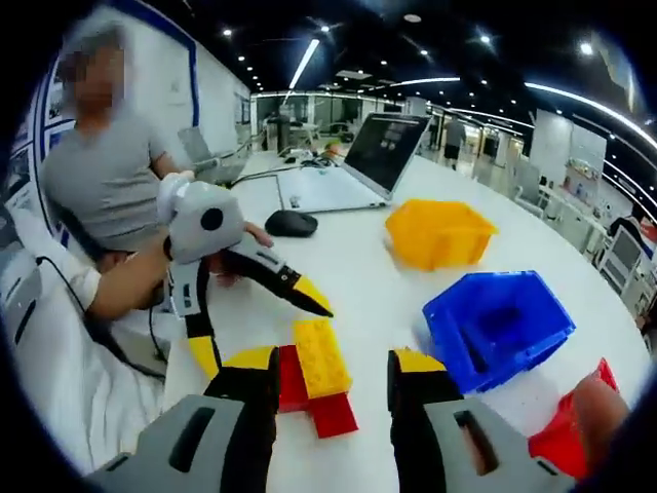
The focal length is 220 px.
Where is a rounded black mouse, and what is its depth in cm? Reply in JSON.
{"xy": [292, 223], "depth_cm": 37.4}
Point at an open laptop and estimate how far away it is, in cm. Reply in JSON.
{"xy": [354, 164], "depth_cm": 67.1}
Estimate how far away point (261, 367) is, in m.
0.08
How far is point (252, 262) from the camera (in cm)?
20.7
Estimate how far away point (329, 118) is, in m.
5.07
